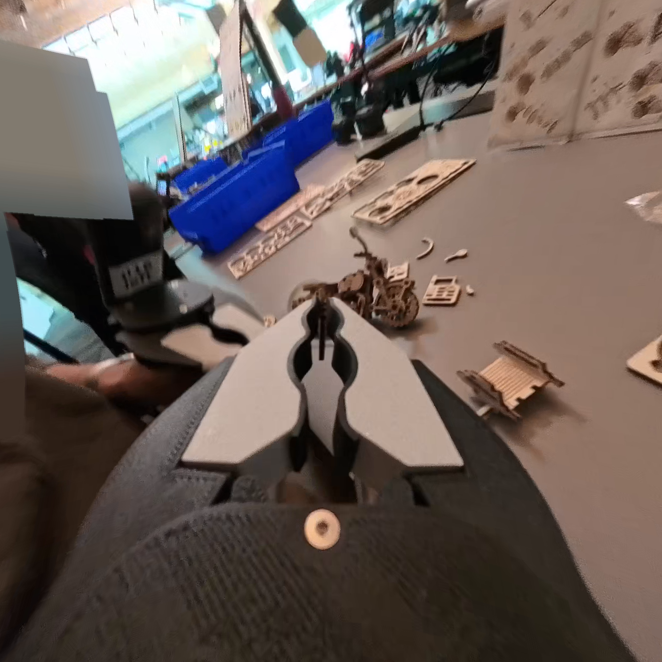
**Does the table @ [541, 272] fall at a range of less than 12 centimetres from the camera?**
no

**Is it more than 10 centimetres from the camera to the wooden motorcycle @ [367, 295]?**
yes

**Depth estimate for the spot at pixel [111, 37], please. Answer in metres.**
4.249 metres

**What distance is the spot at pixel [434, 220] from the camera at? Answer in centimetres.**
35.6 centimetres

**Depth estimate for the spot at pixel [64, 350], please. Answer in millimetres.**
3306 millimetres

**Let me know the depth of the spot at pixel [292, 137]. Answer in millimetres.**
900 millimetres

